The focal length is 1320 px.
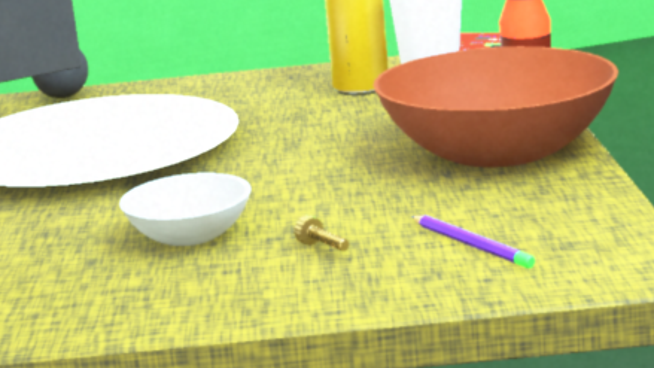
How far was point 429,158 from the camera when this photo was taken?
102.1cm

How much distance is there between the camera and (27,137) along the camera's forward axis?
1153 millimetres

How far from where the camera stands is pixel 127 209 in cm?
88.2

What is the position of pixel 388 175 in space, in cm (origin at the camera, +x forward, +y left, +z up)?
(99.2, -4.6, 0.7)

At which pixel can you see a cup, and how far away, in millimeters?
[426, 14], 1147 millimeters

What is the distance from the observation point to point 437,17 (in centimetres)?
114.9

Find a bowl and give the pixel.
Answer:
(496,88)

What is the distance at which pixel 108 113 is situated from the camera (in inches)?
46.96

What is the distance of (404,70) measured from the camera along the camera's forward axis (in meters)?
1.06

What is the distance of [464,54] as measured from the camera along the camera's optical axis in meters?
1.09

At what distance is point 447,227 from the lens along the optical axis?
2.822 ft

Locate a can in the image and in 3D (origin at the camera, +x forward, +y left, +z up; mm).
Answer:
(355, 17), at (1183, -26, 150)
